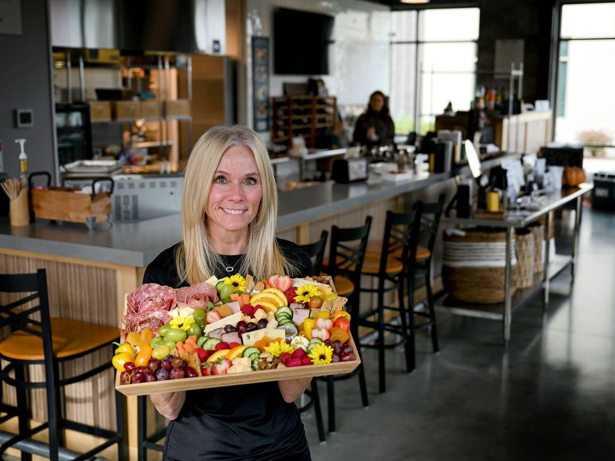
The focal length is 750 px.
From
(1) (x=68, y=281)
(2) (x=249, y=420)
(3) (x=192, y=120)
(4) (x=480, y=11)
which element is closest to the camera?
(2) (x=249, y=420)

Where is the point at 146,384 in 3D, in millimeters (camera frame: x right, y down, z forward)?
(-343, 328, 1602)

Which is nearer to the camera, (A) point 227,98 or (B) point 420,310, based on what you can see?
(B) point 420,310

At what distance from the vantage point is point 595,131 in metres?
12.3

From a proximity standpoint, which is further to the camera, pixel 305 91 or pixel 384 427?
pixel 305 91

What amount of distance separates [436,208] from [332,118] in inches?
248

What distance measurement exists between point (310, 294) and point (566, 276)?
5973mm

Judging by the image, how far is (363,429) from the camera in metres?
4.00

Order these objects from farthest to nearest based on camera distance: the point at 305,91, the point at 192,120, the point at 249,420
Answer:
the point at 305,91
the point at 192,120
the point at 249,420

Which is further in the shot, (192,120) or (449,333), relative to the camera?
(192,120)

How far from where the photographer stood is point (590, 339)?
549 centimetres

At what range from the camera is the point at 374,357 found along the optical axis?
511 cm

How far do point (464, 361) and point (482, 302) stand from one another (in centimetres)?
70

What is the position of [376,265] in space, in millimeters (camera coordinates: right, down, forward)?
(417, 212, 4586)

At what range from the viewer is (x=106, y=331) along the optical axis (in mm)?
3323

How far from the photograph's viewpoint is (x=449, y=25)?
1301 centimetres

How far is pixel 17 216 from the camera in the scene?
3673mm

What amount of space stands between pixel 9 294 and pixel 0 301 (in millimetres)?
91

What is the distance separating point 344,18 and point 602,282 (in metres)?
6.01

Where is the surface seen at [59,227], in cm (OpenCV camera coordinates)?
(-121, -1, 365)

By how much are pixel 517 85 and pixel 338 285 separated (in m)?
9.40

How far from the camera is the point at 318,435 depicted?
154 inches

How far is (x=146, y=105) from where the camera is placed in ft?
25.0
